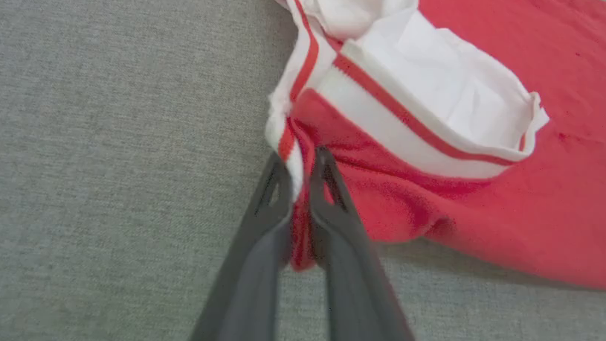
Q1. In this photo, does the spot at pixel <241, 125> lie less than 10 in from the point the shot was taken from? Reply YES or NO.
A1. YES.

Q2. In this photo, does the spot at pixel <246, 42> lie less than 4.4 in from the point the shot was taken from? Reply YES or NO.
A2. NO.

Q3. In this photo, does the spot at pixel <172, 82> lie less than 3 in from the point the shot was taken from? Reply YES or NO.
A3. NO.

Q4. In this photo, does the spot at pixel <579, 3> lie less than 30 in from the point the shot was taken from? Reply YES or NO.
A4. YES.

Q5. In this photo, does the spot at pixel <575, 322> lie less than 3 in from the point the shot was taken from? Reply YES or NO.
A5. NO.

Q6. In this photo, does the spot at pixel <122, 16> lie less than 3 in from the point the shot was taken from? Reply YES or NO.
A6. NO.

